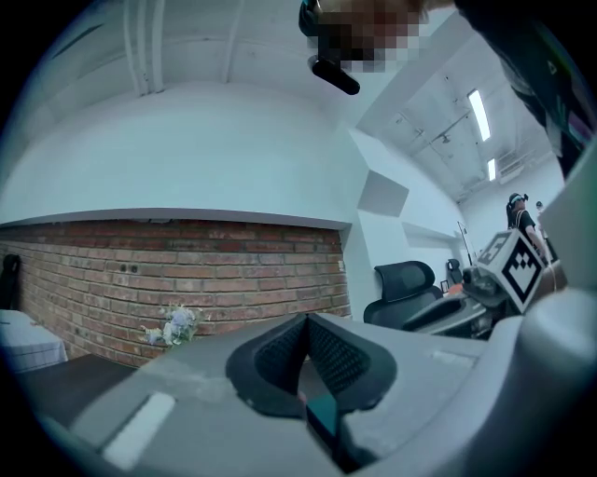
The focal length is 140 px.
[request] Along the viewing direction, how far away is pixel [201, 197] (cm)? Answer in JSON.
[reply] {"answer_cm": 45.3}
[request] Tell me the distance from the viewpoint to pixel [244, 182]. Give it in cm. Answer in JSON.
[reply] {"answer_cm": 54.0}
[request] what depth is pixel [193, 258] at
Give it in cm. Answer in JSON.
[reply] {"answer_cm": 49.4}
[request] Distance of pixel [357, 200] from the lens (cm)? Answer in JSON.
[reply] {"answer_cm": 67.9}
[request] distance from camera to pixel [339, 149] (cm)? Answer in JSON.
[reply] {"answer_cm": 80.0}
[request] Where along the depth axis is pixel [255, 150], counting from the camera (cm)? Answer in JSON.
[reply] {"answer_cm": 61.3}
[request] What's the depth to pixel [417, 202] (cm)? Answer in JSON.
[reply] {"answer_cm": 120.1}
